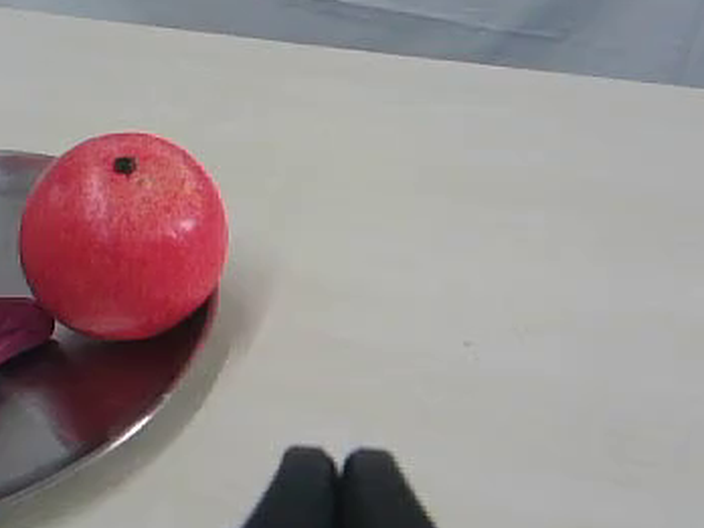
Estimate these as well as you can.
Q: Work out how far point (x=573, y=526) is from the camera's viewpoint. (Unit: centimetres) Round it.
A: 36 centimetres
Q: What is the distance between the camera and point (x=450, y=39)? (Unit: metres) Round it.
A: 1.05 metres
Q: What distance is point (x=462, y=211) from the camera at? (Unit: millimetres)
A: 536 millimetres
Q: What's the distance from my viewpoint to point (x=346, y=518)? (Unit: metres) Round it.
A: 0.10 metres
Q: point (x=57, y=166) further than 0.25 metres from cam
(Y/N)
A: Y
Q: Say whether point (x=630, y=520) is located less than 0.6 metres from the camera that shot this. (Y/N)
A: Y
